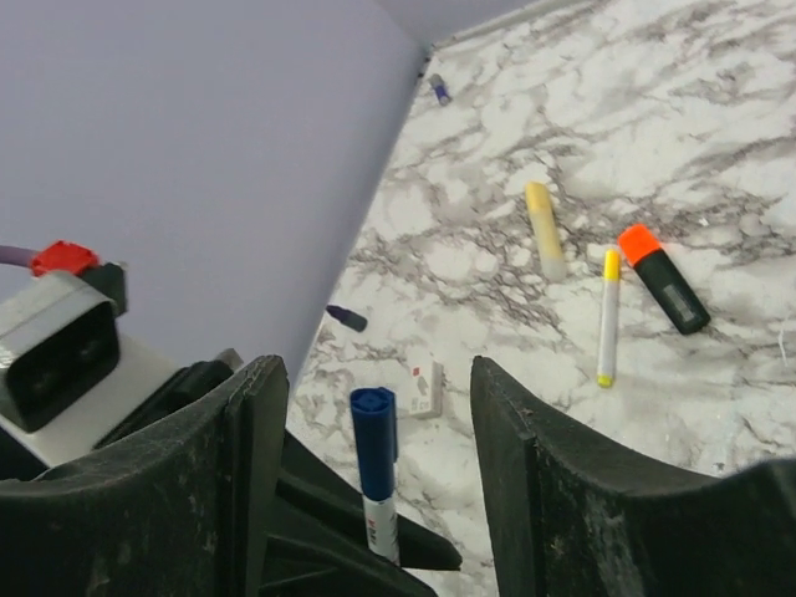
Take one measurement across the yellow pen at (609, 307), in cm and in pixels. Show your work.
Real size ~ 12.3 cm
Endpoints: (605, 387), (613, 249)
Apparent size = sqrt((613 - 605)**2 + (387 - 249)**2) = 138 px
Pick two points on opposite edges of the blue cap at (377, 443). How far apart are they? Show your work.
Real size ~ 1.1 cm
Endpoints: (356, 445), (396, 443)
Apparent size = sqrt((396 - 356)**2 + (445 - 443)**2) = 40 px
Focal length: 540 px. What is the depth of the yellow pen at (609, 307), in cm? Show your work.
Distance = focal length * real size / apparent size = 540 * 12.3 / 138 = 48.1 cm
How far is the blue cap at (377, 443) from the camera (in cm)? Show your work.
Distance = focal length * real size / apparent size = 540 * 1.1 / 40 = 14.8 cm
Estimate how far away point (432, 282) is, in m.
0.635
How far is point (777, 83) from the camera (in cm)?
44.2
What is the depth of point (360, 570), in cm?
18.3
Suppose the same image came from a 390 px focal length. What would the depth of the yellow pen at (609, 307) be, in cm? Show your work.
Distance = focal length * real size / apparent size = 390 * 12.3 / 138 = 34.8 cm
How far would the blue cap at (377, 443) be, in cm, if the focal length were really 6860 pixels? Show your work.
Distance = focal length * real size / apparent size = 6860 * 1.1 / 40 = 188.7 cm
